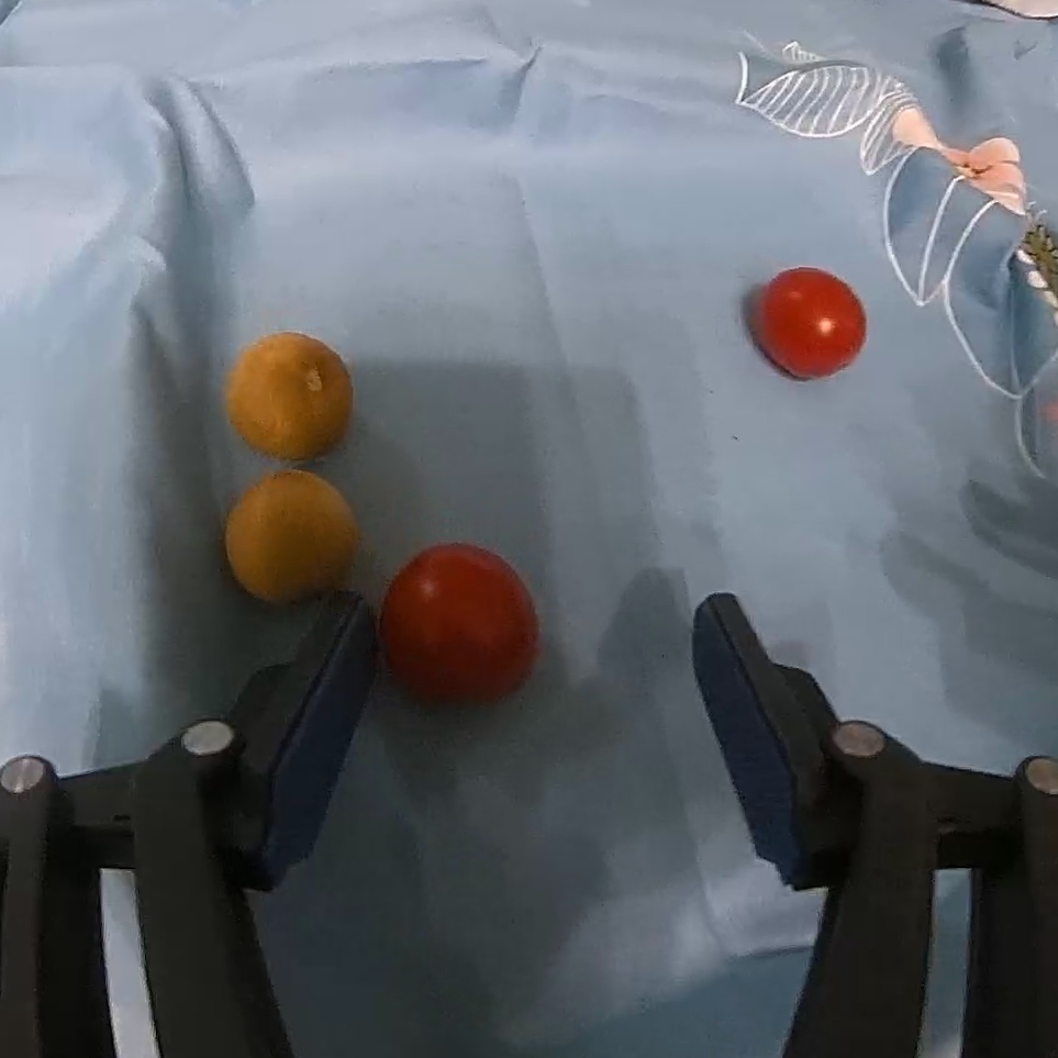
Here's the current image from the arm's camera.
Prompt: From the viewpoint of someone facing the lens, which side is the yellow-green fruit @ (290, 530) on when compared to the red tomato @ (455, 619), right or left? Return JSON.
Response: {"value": "right"}

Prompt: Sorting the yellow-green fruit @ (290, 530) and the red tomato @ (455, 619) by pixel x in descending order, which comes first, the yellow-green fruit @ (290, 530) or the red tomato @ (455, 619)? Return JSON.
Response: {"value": "the red tomato"}

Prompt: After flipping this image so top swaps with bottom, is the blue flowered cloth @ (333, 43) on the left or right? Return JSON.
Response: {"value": "left"}

